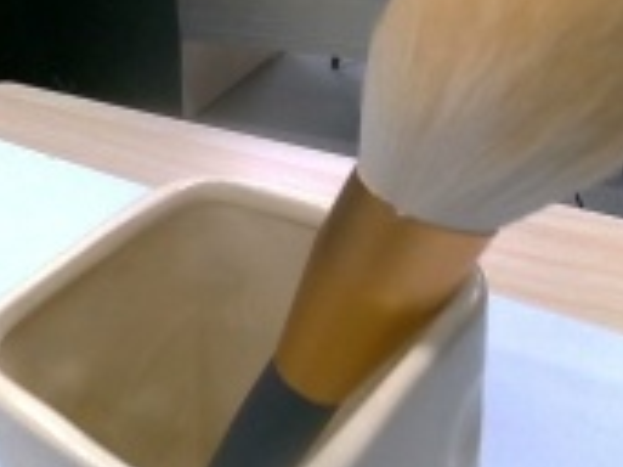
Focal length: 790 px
[request] Is the spot at pixel 482,93 farther from the camera than the spot at pixel 285,107, or is it the other way around? Format: JSON
[reply] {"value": "spot at pixel 285,107"}
[request] Identify whichever of the spot at pixel 347,392 and the spot at pixel 176,155 lies farther from the camera. Format: JSON
[reply] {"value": "spot at pixel 176,155"}
[request] Is the camera more than 500 mm away from the spot at pixel 581,217? Format: JSON
[reply] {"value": false}
[request] Guess how far the spot at pixel 457,286 is from the lens. In mm, please. Format: JSON
[reply] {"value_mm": 145}
[request] Where along the depth axis is the spot at pixel 428,326, counting from the camera? In mm, please. Format: JSON
[reply] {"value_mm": 142}
[request] How far apart, point to point, are the spot at pixel 176,155 and the spot at pixel 428,326? In mm, please. Format: JSON
[reply] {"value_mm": 346}
